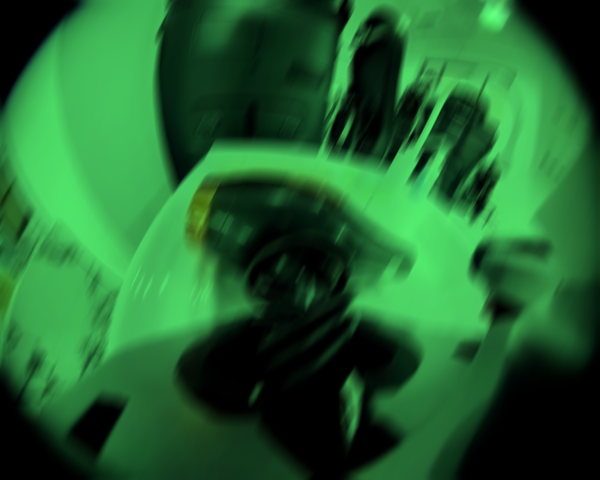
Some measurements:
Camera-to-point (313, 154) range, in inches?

11.6 inches

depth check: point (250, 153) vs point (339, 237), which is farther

point (250, 153)

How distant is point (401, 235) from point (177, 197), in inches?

22.9 inches

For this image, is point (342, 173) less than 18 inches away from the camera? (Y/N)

Y

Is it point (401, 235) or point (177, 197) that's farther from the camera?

point (401, 235)

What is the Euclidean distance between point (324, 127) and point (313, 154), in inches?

11.1 inches

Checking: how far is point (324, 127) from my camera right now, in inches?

17.6 inches

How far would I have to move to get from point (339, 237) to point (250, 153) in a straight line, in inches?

10.1 inches

